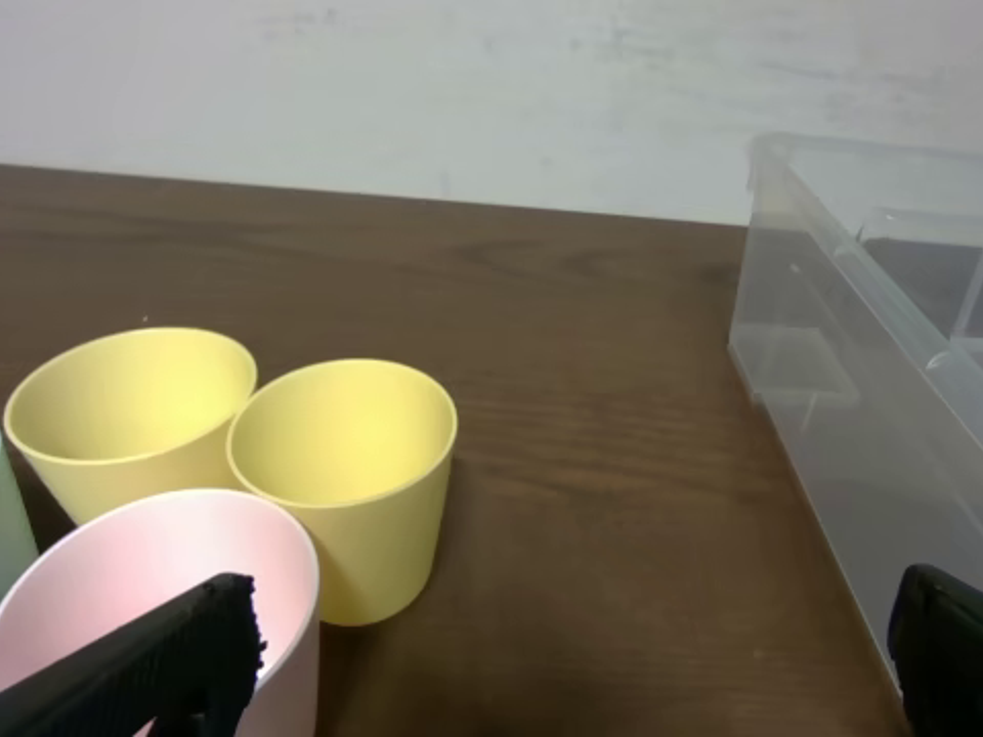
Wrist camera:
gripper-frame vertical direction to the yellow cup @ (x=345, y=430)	Down.
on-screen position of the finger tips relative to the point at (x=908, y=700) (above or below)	Above.
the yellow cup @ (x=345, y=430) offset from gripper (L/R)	Left by 8.9 centimetres.
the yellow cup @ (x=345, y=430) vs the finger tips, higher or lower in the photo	Higher.
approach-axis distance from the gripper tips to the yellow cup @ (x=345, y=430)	16.4 centimetres.
